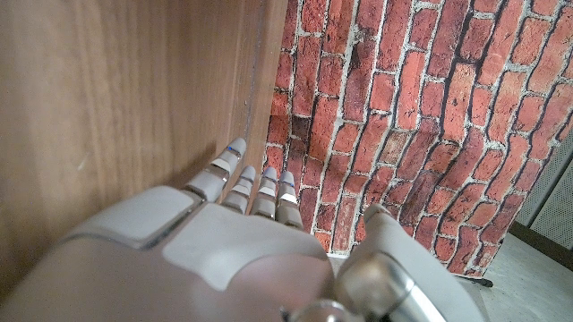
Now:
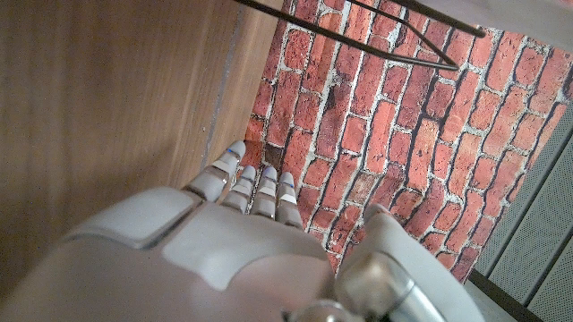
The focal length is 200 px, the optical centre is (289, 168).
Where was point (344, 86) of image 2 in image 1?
[367, 42]
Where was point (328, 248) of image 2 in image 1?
[362, 211]
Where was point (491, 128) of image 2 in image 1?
[538, 61]
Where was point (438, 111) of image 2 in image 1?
[474, 52]
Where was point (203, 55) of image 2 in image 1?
[243, 23]
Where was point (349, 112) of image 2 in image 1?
[375, 69]
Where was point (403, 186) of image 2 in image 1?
[438, 139]
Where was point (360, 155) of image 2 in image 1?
[390, 113]
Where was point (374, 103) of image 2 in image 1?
[402, 55]
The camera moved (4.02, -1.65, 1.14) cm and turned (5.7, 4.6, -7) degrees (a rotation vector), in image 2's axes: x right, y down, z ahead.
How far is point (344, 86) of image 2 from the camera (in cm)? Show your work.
Match in image 1: (367, 42)
Lens distortion: small, but non-square pixels can throw off triangulation
Estimated depth ≈ 52.4 cm
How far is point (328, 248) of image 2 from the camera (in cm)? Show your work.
Match in image 1: (362, 211)
Lens distortion: small, but non-square pixels can throw off triangulation
Estimated depth ≈ 66.7 cm
